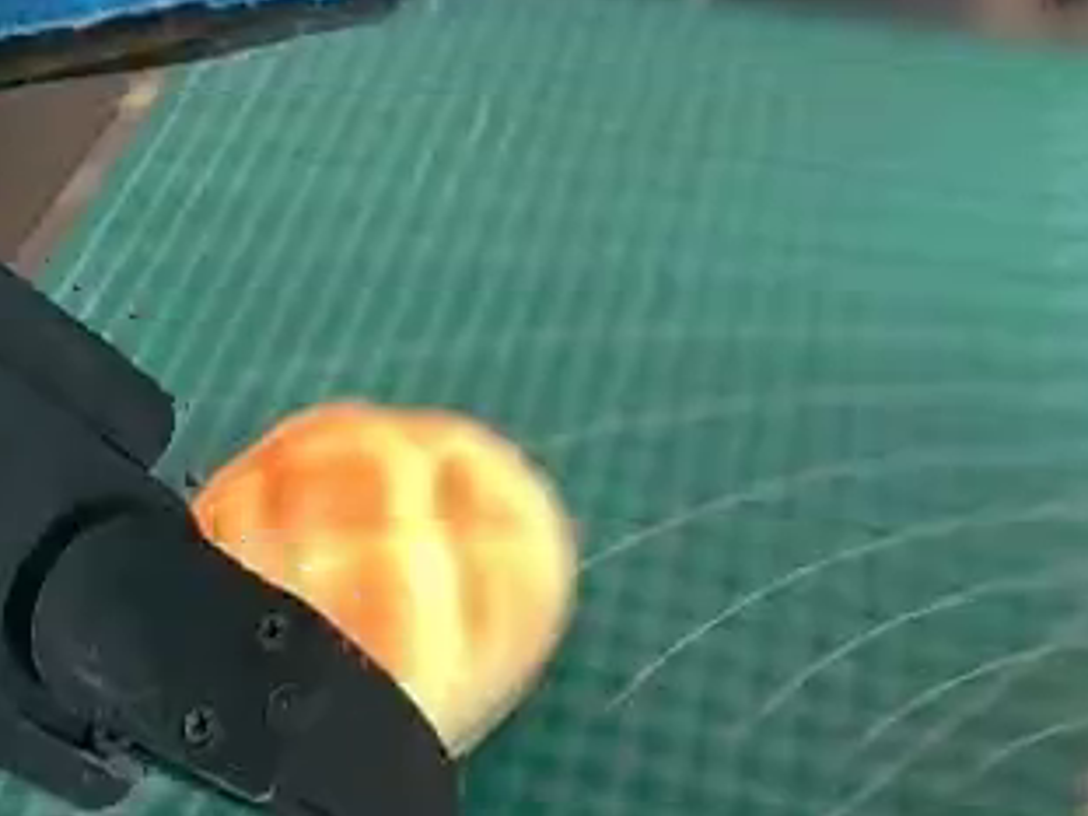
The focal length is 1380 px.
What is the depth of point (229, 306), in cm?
35.7
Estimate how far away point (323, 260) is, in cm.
36.7
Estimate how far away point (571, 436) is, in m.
0.32
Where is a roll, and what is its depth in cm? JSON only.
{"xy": [393, 565], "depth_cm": 25.1}
